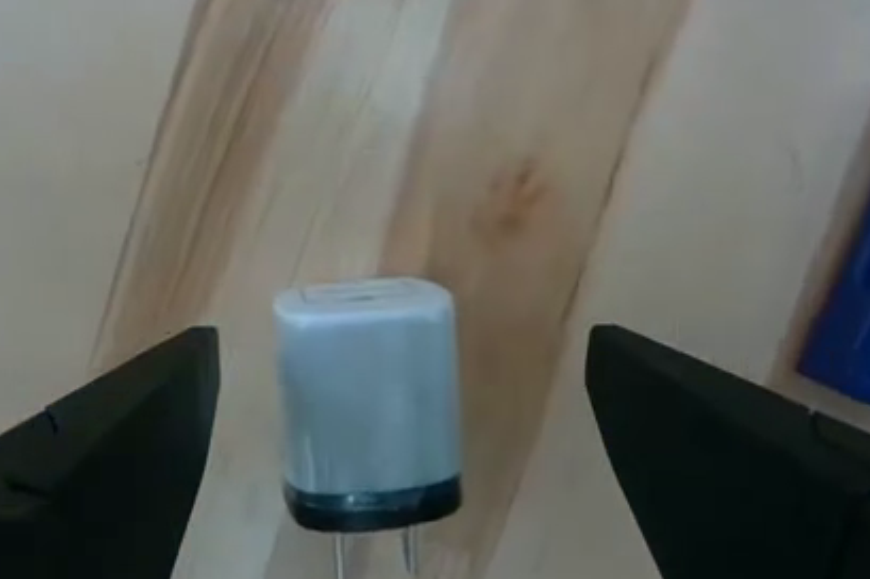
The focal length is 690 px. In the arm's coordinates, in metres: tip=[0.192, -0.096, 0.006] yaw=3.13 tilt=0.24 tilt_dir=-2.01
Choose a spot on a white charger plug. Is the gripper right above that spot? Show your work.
White charger plug: at (369, 399)
Spot straight below the gripper: (410, 349)
Offset right in the picture ≈ -0.008 m
Offset up in the picture ≈ -0.004 m
Picture right, in the arm's axes = (cos(yaw), sin(yaw)) = (cos(3.13), sin(3.13)) = (-1.000, 0.012)
Picture up, in the arm's axes = (-sin(yaw), cos(yaw)) = (-0.012, -1.000)
Move = offset right × picture right + offset up × picture up = -0.008 × (-1.000, 0.012) + (-0.004) × (-0.012, -1.000) = (0.008, 0.004) m
New position = tip + move = (0.192, -0.096) + (0.008, 0.004) = (0.200, -0.092) m
Distance to move = √(0.008² + 0.004²) = 0.009 m
Lined up (within 0.02 m)? 0.009 < 0.02, so yes
